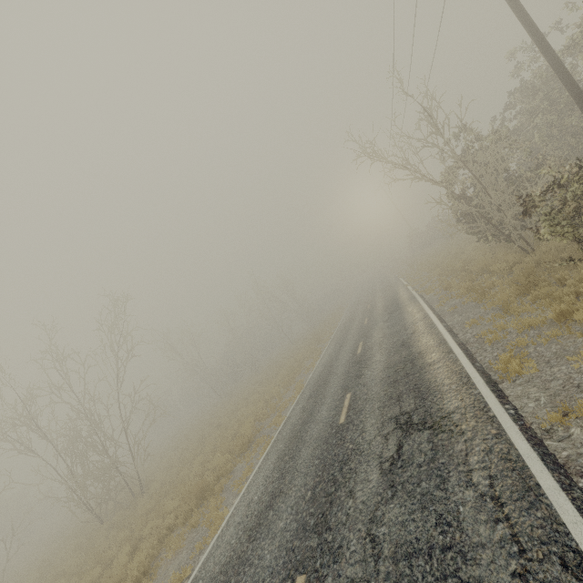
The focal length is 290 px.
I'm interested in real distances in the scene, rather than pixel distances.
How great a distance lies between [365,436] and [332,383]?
543 centimetres

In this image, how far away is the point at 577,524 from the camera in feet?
9.71

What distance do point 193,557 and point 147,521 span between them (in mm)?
5667

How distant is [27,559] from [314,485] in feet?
100.0

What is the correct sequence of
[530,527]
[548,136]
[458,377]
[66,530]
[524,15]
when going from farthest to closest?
[66,530], [548,136], [524,15], [458,377], [530,527]

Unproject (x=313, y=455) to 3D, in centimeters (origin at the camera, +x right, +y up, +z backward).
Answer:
(58, -427, -762)

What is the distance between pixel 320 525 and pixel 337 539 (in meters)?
0.61

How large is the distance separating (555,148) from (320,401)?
16620 millimetres

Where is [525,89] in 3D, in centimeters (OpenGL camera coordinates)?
(1177, 1017, -1469)

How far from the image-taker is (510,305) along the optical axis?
872cm

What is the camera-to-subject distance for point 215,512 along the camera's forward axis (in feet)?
27.9

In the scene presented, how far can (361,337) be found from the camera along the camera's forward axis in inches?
648

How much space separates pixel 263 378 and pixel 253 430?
51.1 ft

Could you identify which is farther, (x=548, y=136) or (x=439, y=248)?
(x=439, y=248)

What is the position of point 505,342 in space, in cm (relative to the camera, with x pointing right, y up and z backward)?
(523, -124, -714)

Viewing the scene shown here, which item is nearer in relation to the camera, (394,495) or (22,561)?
(394,495)

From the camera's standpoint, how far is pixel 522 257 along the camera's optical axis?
10.5 m

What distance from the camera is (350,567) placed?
4020mm

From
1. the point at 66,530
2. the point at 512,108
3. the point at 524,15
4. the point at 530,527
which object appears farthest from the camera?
the point at 66,530

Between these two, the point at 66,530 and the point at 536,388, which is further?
the point at 66,530

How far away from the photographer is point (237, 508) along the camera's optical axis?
7.94 m
